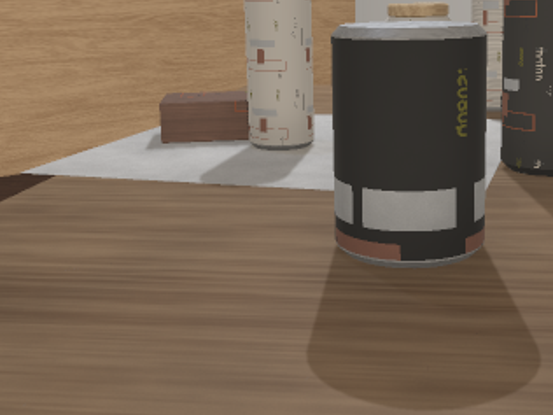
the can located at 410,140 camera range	354mm
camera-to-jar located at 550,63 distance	507mm
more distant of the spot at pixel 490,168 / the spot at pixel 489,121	the spot at pixel 489,121
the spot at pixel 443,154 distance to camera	356mm
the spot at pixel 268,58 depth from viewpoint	627mm
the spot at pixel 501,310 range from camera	322mm
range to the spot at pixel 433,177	358mm
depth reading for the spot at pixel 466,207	369mm
